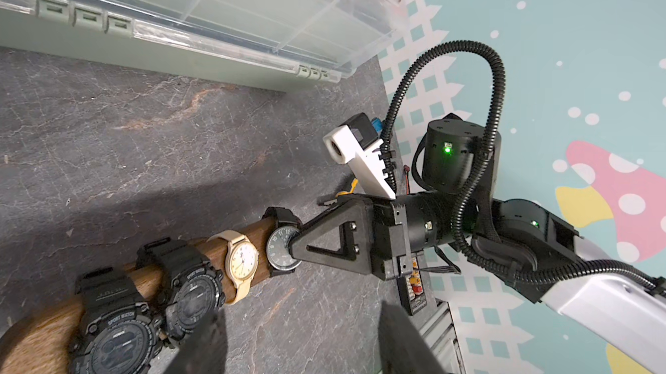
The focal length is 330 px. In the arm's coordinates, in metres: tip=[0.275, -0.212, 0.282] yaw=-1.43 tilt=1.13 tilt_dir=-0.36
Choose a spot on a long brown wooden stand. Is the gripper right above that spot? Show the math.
Long brown wooden stand: at (36, 351)
Spot straight below the gripper: (104, 318)
Error right in the picture: about -0.026 m
Error up in the picture: about -0.014 m
Picture right, in the arm's axes = (cos(yaw), sin(yaw)) = (cos(-1.43), sin(-1.43)) = (0.140, -0.990)
Picture up, in the arm's axes = (-sin(yaw), cos(yaw)) = (0.990, 0.140)
Move = error right * picture right + error up * picture up = -0.026 * (0.140, -0.990) + (-0.014) * (0.990, 0.140) = (-0.018, 0.024) m
Target = tip + move = (0.275, -0.212) + (-0.018, 0.024) = (0.257, -0.188) m
Distance to move = sqrt((-0.018)^2 + 0.024^2) = 0.030 m
Lined up (within 0.02 m)? 0.030 >= 0.02, so no
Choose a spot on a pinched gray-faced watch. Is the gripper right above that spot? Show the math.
Pinched gray-faced watch: at (282, 247)
Spot straight below the gripper: (104, 318)
Error right in the picture: about 0.149 m
Error up in the picture: about 0.056 m
Picture right, in the arm's axes = (cos(yaw), sin(yaw)) = (cos(-1.43), sin(-1.43)) = (0.140, -0.990)
Picture up, in the arm's axes = (-sin(yaw), cos(yaw)) = (0.990, 0.140)
Move = error right * picture right + error up * picture up = 0.149 * (0.140, -0.990) + 0.056 * (0.990, 0.140) = (0.076, -0.140) m
Target = tip + move = (0.275, -0.212) + (0.076, -0.140) = (0.351, -0.352) m
Distance to move = sqrt(0.076^2 + (-0.140)^2) = 0.159 m
Lined up (within 0.02 m)? 0.159 >= 0.02, so no
